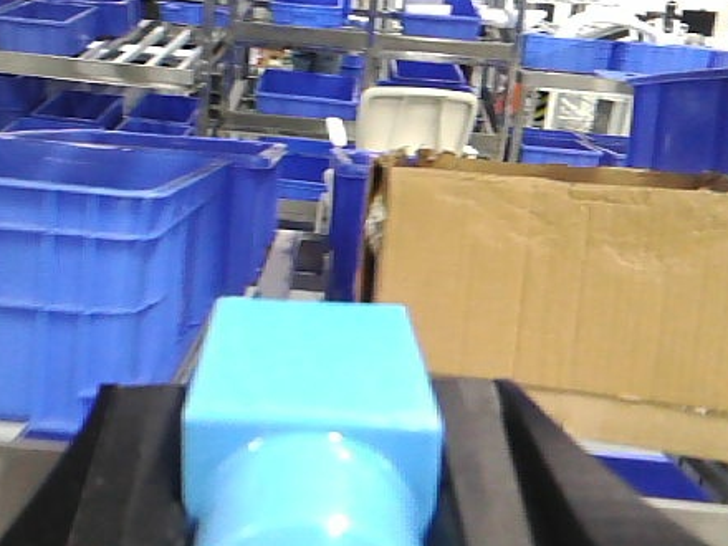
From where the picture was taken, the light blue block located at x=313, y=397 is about 9.8 cm away.
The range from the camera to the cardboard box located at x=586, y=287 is 59.3 cm.
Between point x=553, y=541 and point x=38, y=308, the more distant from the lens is point x=38, y=308.
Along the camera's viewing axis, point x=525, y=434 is 10.5 cm out.
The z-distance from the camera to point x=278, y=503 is 8.6 cm.
